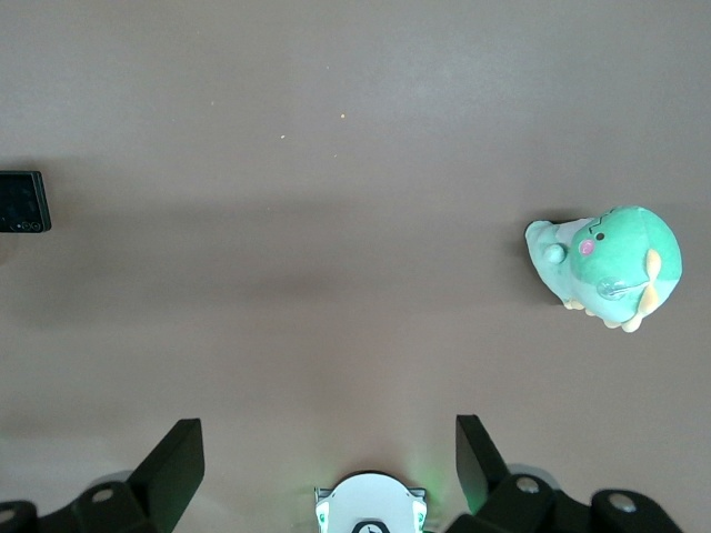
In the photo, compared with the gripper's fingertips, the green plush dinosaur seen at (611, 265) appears higher.
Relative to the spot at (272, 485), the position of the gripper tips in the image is higher.
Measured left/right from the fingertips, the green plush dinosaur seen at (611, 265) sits 27 cm right.
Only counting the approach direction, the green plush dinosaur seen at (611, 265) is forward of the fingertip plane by 27 cm.
